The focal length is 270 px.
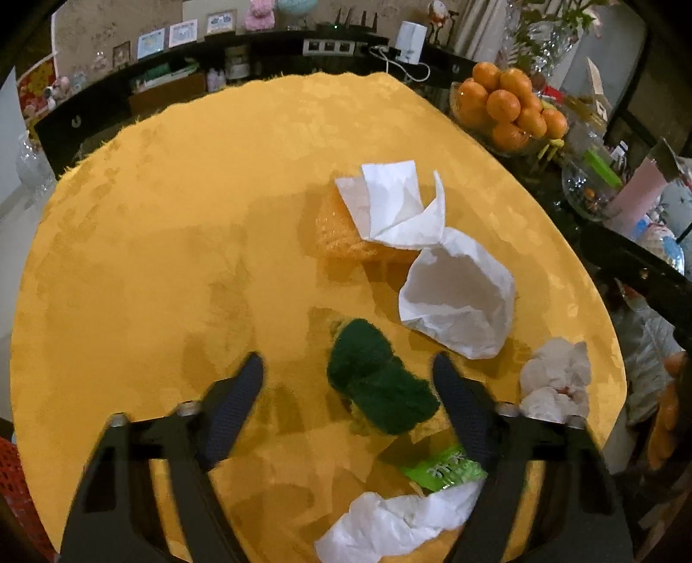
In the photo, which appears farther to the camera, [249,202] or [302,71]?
[302,71]

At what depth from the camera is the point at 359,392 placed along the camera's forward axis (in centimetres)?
10.3

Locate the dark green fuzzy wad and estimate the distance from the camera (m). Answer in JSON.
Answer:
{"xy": [379, 383], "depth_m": 0.103}

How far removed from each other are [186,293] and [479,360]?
187 mm

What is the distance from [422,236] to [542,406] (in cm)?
11.5

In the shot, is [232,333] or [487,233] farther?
[487,233]

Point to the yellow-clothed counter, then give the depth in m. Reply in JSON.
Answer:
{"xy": [173, 243], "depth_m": 0.161}

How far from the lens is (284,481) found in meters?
0.102

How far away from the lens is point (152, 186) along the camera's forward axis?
18.7 centimetres

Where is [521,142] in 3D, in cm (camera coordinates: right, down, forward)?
(24.2, -20.1, 27.1)

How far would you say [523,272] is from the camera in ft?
0.638

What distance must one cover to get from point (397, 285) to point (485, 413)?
108 mm

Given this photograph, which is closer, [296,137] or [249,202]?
[249,202]

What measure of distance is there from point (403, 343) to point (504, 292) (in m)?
0.064

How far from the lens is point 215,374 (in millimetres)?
124

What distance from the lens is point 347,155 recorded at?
9.43 inches

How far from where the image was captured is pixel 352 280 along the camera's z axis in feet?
0.545

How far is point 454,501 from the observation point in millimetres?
81

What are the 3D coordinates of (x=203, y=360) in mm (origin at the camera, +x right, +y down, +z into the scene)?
(-77, 39, 126)
